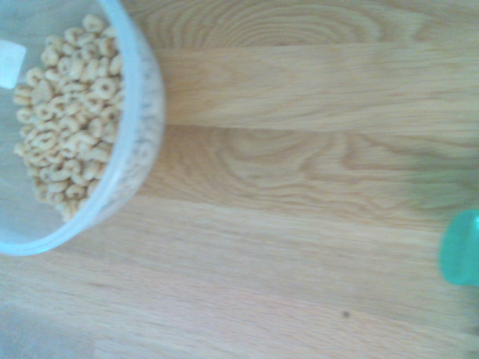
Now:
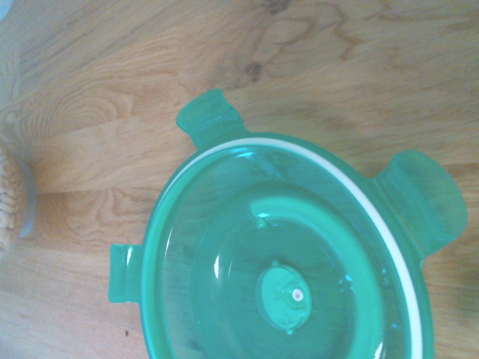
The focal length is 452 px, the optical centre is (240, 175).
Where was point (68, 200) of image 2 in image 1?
[238, 138]
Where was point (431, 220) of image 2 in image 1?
out of view
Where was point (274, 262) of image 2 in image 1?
out of view
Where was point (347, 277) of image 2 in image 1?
out of view
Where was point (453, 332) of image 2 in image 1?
out of view
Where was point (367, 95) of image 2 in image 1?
out of view
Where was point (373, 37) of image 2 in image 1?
out of view
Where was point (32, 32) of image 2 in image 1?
out of view
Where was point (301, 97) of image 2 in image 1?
out of view
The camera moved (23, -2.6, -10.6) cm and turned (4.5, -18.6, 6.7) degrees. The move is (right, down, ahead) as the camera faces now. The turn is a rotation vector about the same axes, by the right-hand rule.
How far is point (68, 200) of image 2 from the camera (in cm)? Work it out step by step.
In image 1: (238, 138)
Lens distortion: small
With the camera's turn undone = (238, 138) rotated by (-4.5, 18.6, -6.7) degrees = (387, 164)
Disparity in x = 387 - 68 = 319 px
Pixels from centre = 387 - 240 = 147 px
Depth = (focal length * move right - pixels from centre * move ahead) / disparity = (452 * 23 - 147 * (-10.6)) / 319 = (10396 - (-1558.2)) / 319 = 11954.2 / 319 = 37.5 cm
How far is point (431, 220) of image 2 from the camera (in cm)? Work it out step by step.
In image 1: out of view, so can't triangulate
Estimated depth ~ 17.6 cm
